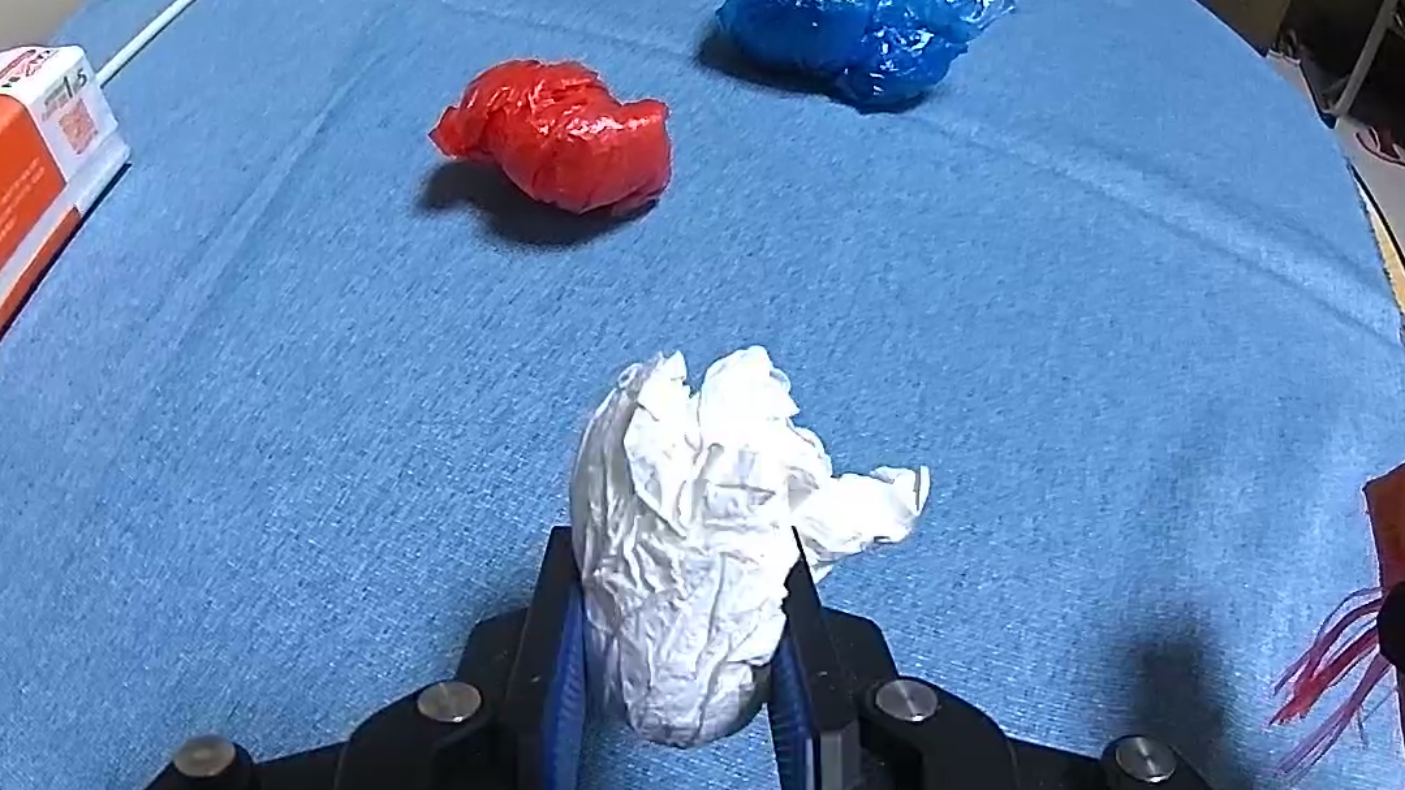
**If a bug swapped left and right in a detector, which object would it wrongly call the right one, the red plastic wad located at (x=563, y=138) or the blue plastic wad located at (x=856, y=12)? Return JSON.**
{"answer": "the red plastic wad"}

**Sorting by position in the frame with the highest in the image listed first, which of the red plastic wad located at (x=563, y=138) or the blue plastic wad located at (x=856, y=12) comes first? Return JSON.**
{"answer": "the blue plastic wad"}

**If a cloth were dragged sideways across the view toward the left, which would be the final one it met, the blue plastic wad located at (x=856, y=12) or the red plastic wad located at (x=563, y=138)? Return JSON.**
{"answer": "the red plastic wad"}

